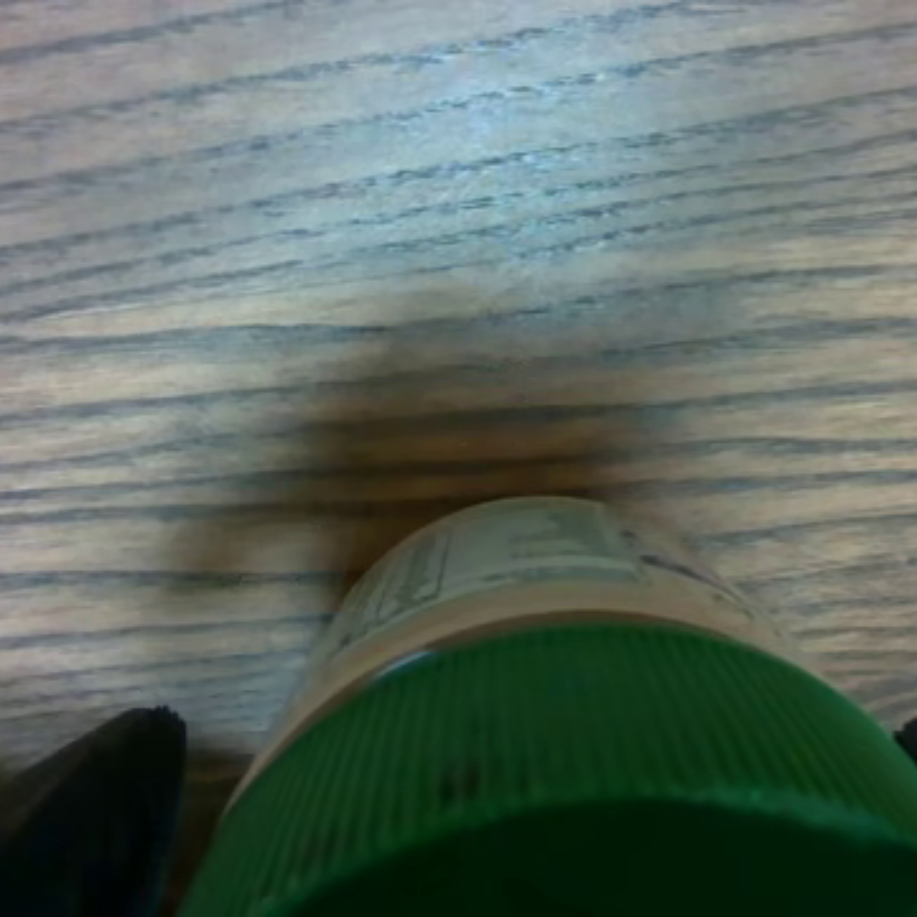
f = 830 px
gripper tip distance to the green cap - 5.3 centimeters
